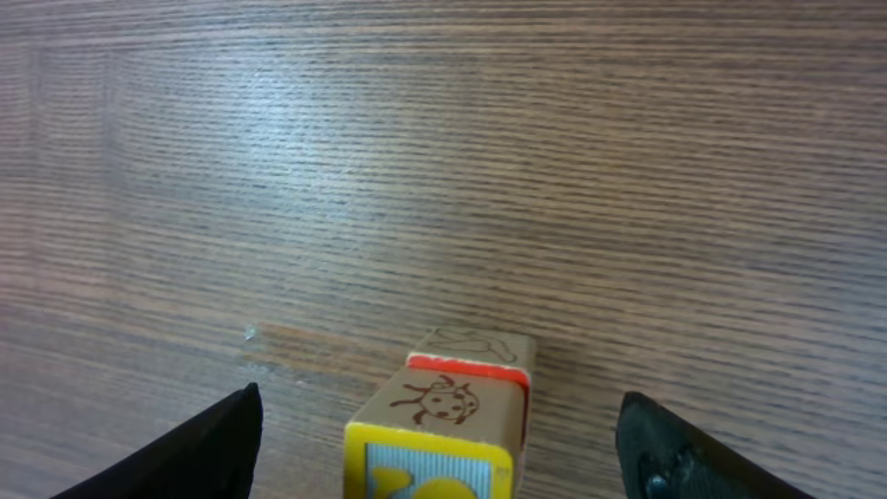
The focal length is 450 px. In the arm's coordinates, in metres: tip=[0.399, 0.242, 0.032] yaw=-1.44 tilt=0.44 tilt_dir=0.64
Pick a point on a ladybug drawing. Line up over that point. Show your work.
Ladybug drawing: at (448, 402)
Where the gripper would land: (438, 413)
Offset right in the picture: about 0.004 m
Offset up in the picture: about 0.006 m
Picture right, in the arm's axes = (cos(yaw), sin(yaw)) = (cos(-1.44), sin(-1.44)) = (0.130, -0.991)
Picture up, in the arm's axes = (-sin(yaw), cos(yaw)) = (0.991, 0.130)
Move = offset right * picture right + offset up * picture up = 0.004 * (0.130, -0.991) + 0.006 * (0.991, 0.130) = (0.006, -0.003) m
Target = tip + move = (0.399, 0.242) + (0.006, -0.003) = (0.405, 0.239) m
Length of the move = sqrt(0.006^2 + (-0.003)^2) = 0.007 m
Lined up before moving (within 0.02 m)? 0.007 < 0.02, so yes
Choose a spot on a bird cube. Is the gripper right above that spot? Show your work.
Bird cube: at (435, 430)
Where the gripper would land: (438, 413)
Offset right in the picture: about 0.004 m
Offset up in the picture: about 0.005 m (as if seen from straight overhead; perspective puts the point's pixel below the landing spot)
Picture right, in the arm's axes = (cos(yaw), sin(yaw)) = (cos(-1.44), sin(-1.44)) = (0.130, -0.991)
Picture up, in the arm's axes = (-sin(yaw), cos(yaw)) = (0.991, 0.130)
Move = offset right * picture right + offset up * picture up = 0.004 * (0.130, -0.991) + 0.005 * (0.991, 0.130) = (0.005, -0.003) m
Target = tip + move = (0.399, 0.242) + (0.005, -0.003) = (0.404, 0.239) m
Length of the move = sqrt(0.005^2 + (-0.003)^2) = 0.006 m
Lined up (within 0.02 m)? 0.006 < 0.02, so yes
